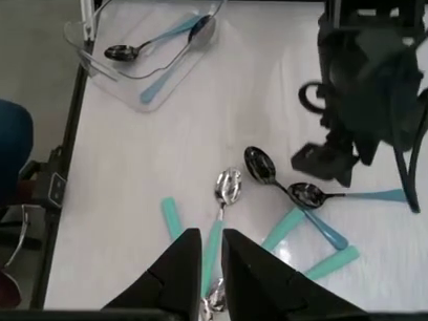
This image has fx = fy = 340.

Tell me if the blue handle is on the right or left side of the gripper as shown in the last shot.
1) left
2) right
2)
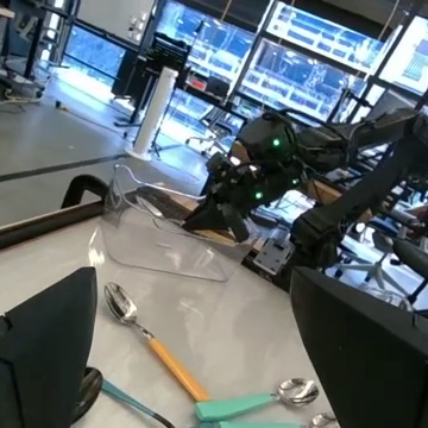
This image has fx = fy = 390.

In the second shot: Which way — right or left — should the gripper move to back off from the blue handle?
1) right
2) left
1)
